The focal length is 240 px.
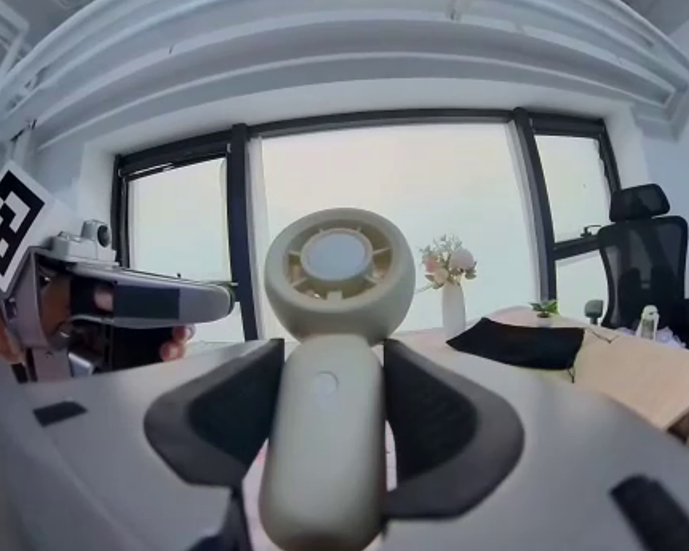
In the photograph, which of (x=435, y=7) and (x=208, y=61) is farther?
(x=208, y=61)

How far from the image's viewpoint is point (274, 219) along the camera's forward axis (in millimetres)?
1239

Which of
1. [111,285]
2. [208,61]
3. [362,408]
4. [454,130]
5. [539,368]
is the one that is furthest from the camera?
[454,130]

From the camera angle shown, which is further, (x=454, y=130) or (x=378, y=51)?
(x=454, y=130)

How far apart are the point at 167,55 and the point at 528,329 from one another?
5.891ft

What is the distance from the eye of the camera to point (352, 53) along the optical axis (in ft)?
2.645

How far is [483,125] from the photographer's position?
1183mm

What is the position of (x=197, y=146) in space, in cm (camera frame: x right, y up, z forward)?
(-85.8, 71.6, 111.4)

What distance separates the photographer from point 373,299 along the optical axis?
9.9cm

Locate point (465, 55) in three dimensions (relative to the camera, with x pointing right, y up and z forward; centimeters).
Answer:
(63.3, 105.3, 81.2)

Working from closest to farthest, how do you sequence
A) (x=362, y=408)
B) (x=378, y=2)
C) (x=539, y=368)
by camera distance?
(x=362, y=408) < (x=539, y=368) < (x=378, y=2)

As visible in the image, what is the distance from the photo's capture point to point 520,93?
911mm

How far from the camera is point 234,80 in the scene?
814 millimetres

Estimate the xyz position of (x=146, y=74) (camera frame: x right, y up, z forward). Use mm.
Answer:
(-1010, 956, 714)

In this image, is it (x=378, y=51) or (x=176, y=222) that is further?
(x=176, y=222)

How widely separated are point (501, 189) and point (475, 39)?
850mm

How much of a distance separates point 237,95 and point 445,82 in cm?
98.0

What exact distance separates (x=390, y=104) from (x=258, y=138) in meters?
0.763

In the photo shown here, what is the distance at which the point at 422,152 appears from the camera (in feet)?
3.942

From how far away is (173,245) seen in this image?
4.046 feet

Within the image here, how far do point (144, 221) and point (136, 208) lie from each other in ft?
0.376

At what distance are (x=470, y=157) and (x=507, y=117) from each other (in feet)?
1.289

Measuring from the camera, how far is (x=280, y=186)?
1213mm
